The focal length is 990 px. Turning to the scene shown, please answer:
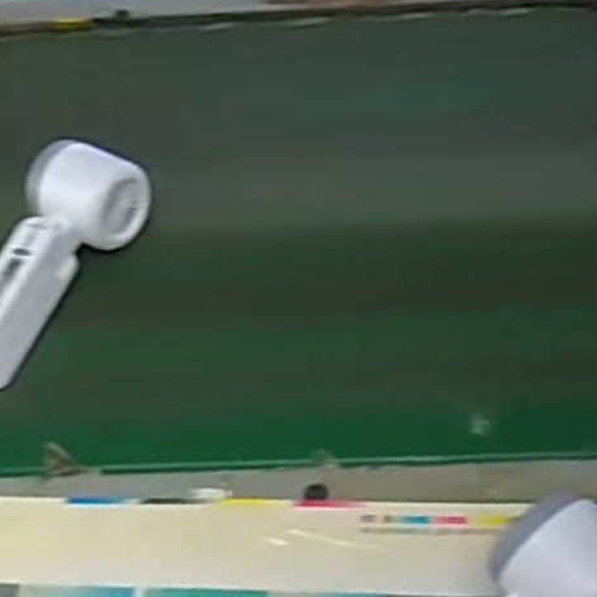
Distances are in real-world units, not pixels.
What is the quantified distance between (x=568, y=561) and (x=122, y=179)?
36.9 centimetres

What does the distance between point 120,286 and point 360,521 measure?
29.5cm

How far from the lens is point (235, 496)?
523 millimetres

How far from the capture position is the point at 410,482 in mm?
524

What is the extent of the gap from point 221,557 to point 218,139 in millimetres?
326

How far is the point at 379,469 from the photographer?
0.529m

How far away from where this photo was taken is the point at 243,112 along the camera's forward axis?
0.726 metres

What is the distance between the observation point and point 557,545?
425mm

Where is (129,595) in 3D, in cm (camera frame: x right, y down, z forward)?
(-8.5, 15.0, 49.8)

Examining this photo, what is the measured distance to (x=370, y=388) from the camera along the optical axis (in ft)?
2.215

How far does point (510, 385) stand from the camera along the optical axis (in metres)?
0.616

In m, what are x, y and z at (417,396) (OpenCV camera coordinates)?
(0.080, 0.066, 0.656)

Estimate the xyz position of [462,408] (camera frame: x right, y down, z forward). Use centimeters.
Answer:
(10.7, 7.2, 63.8)

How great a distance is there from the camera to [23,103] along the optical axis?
769 mm

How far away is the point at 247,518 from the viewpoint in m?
0.512

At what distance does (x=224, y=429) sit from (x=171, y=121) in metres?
0.226

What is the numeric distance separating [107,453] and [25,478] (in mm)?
177
